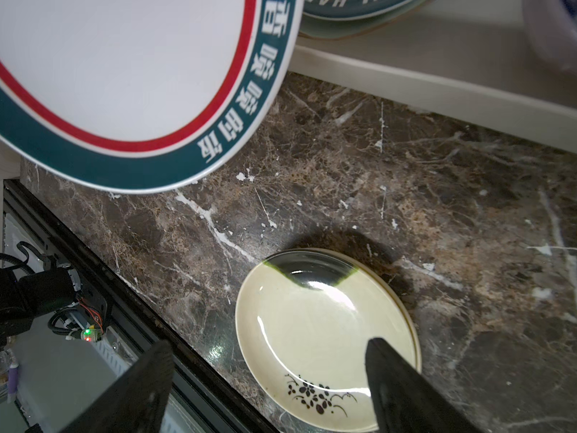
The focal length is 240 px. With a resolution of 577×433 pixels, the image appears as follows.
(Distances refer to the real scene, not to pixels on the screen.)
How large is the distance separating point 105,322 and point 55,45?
1.277ft

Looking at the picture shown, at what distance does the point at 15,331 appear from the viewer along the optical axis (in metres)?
0.307

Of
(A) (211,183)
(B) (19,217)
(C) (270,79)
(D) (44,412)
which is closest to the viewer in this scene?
(C) (270,79)

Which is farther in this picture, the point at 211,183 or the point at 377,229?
the point at 211,183

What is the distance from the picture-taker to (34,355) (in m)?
0.513

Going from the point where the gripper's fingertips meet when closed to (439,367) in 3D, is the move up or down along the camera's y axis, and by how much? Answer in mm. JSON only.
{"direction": "down", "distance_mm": 58}

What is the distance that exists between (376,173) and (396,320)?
10.2 centimetres

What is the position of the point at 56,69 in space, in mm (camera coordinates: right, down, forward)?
(-116, -69, 112)

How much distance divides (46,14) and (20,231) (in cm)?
58.8

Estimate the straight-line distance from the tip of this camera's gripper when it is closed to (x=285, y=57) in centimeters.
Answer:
11.1

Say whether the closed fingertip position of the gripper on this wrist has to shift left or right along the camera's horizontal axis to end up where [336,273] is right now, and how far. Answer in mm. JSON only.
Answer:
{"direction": "right", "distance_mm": 47}

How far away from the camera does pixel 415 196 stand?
0.615 feet

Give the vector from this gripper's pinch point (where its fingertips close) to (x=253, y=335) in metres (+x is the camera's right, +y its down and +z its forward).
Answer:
(-0.027, 0.060, 0.145)

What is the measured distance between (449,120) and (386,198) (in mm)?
62

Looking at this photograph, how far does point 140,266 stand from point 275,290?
22.0 centimetres

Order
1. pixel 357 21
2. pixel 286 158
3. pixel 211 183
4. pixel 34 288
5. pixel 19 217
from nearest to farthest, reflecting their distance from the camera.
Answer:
pixel 357 21
pixel 286 158
pixel 211 183
pixel 34 288
pixel 19 217

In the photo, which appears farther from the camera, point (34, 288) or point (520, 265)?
point (34, 288)

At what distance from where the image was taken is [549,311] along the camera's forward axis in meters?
0.167

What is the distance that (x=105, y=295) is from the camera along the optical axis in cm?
35.7

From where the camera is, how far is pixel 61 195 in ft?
1.285

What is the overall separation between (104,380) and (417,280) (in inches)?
20.01

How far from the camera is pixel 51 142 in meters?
0.118

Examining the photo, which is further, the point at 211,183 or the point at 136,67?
the point at 211,183

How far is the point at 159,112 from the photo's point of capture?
0.121m

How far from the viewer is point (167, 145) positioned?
124 mm

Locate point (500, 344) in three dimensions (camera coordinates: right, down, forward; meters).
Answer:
(0.145, 0.082, 0.179)

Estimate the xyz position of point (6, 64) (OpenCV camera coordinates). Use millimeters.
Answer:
(-138, -70, 107)
